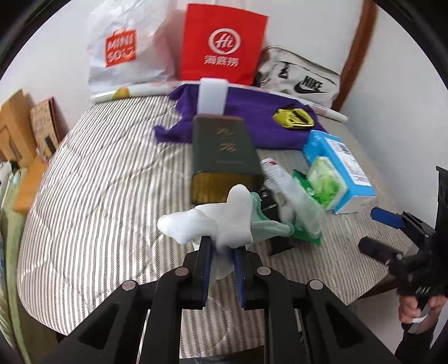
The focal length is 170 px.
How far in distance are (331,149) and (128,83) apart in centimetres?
49.1

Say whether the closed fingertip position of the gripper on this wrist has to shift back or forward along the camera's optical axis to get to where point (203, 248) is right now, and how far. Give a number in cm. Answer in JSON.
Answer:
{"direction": "back", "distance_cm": 3.3}

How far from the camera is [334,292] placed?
0.17m

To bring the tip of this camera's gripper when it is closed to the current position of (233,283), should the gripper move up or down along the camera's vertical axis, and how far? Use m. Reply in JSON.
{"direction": "down", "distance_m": 0.061}

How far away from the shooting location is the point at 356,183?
20.9 cm

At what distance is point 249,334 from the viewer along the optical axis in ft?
0.44

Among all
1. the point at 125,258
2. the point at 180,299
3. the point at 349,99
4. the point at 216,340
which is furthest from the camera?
the point at 349,99

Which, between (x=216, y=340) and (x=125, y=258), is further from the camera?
(x=125, y=258)

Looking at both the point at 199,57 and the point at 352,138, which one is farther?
the point at 352,138

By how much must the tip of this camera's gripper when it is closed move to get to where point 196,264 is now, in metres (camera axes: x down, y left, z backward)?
(0.002, 0.012, 0.046)

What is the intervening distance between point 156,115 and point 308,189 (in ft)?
1.08

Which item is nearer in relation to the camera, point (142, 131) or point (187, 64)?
point (142, 131)

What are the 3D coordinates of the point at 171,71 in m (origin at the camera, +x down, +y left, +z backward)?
(-0.352, 0.141, -0.388)

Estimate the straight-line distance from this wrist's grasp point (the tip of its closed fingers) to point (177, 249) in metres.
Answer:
0.07

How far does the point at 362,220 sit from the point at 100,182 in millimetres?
465

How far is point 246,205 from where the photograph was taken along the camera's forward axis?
4.58 inches

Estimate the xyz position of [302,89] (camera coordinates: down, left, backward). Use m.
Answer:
(-0.347, -0.270, -0.445)

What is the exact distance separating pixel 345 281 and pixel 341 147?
24.1cm

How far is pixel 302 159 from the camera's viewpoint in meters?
0.31

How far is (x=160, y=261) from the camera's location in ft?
0.55

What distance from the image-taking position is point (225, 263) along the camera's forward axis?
117 mm

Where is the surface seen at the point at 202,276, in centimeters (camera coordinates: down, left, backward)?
(4.0, 0.9, -7.6)

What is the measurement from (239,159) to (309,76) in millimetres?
510

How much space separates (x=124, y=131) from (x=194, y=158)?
0.706 feet

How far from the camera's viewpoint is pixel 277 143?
296 mm

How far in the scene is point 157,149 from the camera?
0.27 m

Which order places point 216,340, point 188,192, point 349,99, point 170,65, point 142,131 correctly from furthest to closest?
1. point 349,99
2. point 170,65
3. point 142,131
4. point 188,192
5. point 216,340
